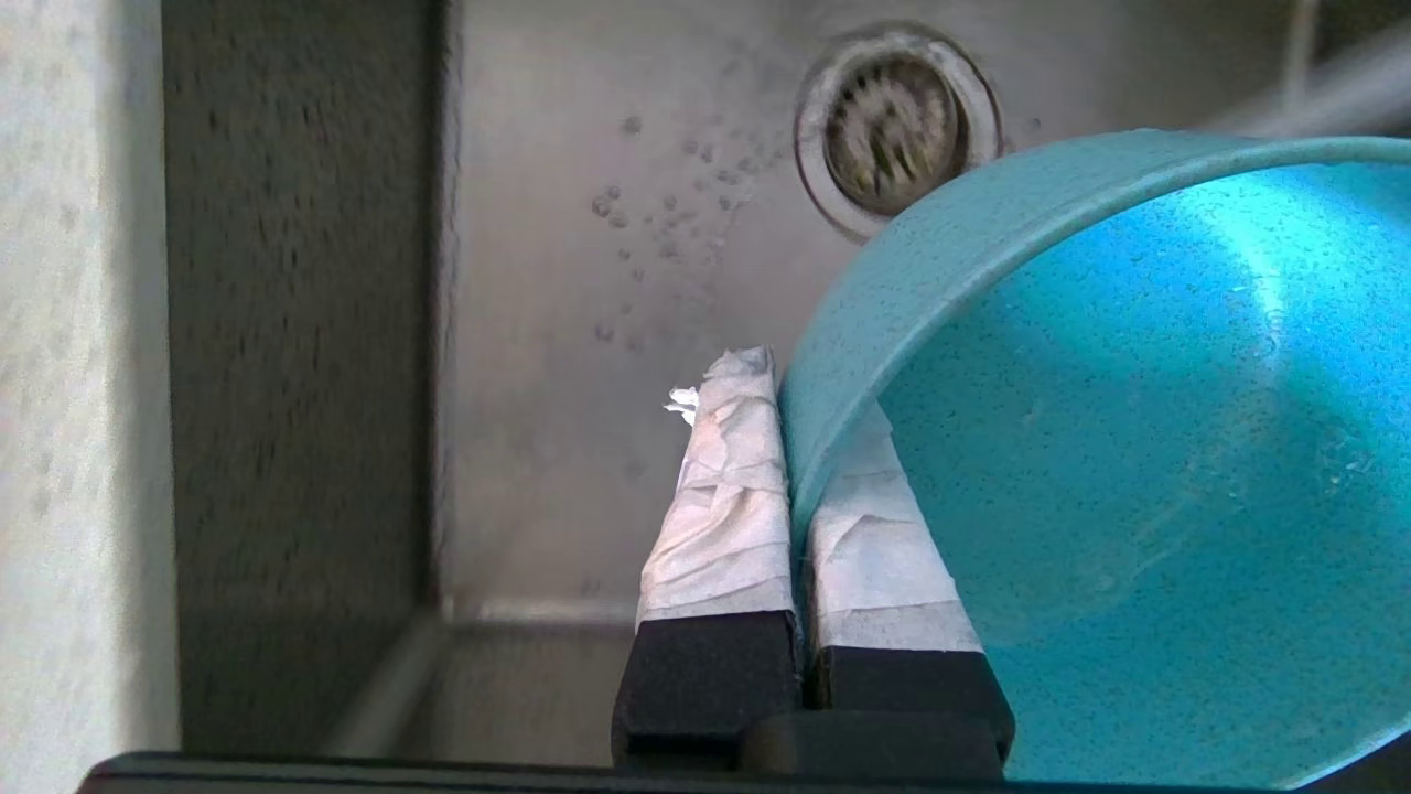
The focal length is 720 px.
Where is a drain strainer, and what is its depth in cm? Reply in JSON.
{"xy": [898, 117], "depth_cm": 38.9}
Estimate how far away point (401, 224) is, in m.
0.309
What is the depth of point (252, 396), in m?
0.192
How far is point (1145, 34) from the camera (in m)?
0.401
